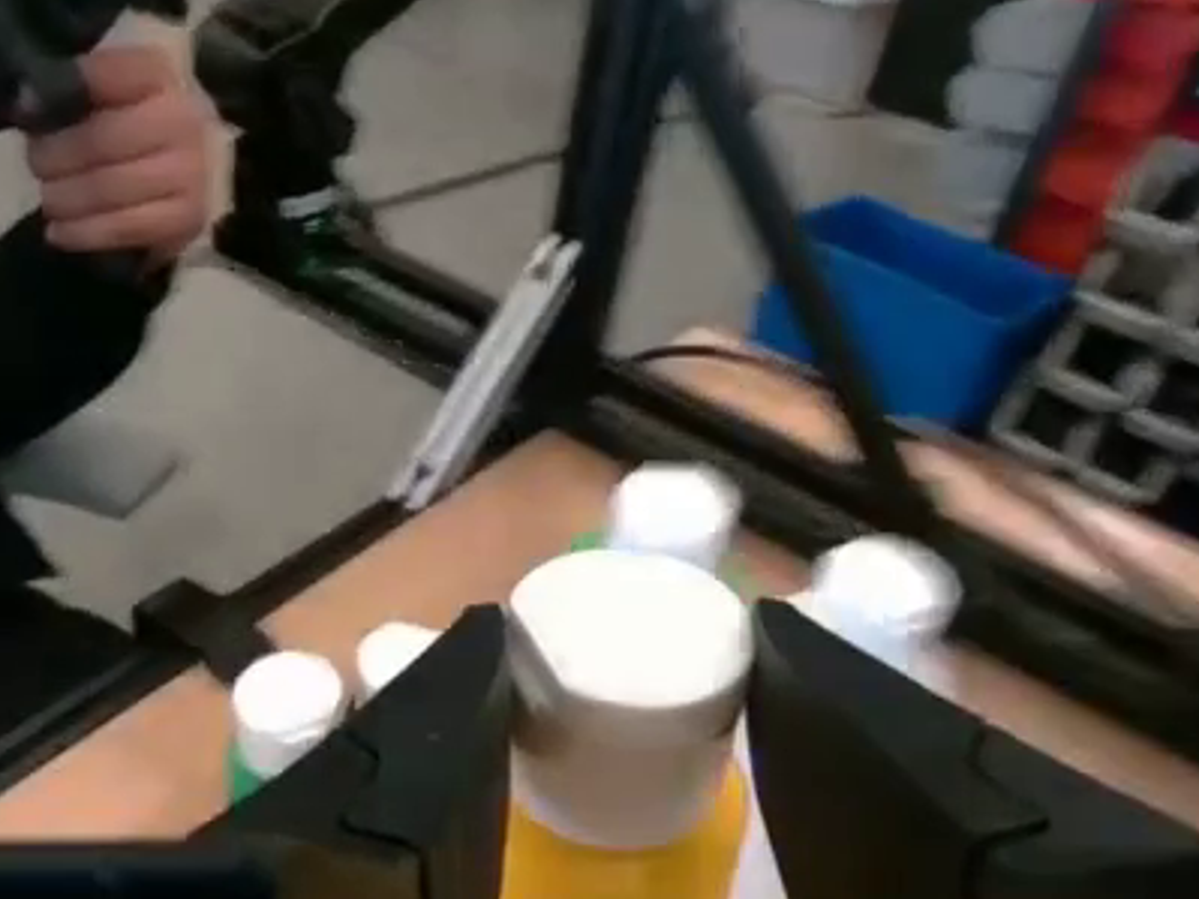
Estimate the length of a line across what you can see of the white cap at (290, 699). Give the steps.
Actual size ≈ 3.0 cm
Edge pixels: (236, 741), (334, 667)
Size in pixels = √((334 − 236)² + (741 − 667)²) = 123 px
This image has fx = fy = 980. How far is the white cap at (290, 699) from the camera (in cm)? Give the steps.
Distance from the camera = focal length × actual size / size in pixels = 980 × 3.0 / 123 = 23.9 cm
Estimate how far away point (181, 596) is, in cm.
39.2
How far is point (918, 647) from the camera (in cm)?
22.1
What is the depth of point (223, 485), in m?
1.747
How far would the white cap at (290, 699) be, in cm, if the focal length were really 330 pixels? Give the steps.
Distance from the camera = focal length × actual size / size in pixels = 330 × 3.0 / 123 = 8.0 cm
